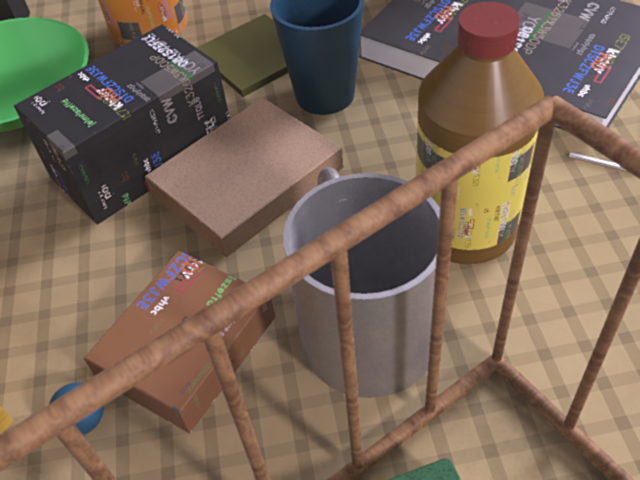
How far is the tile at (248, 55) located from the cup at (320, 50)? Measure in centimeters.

about 11.7 cm

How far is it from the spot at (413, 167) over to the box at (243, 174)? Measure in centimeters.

about 12.1 cm

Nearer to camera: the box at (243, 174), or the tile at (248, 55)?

the box

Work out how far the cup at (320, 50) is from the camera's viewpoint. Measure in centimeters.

about 51.2 cm

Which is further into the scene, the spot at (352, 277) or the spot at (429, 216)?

the spot at (352, 277)

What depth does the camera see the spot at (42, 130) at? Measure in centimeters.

about 47.2 cm

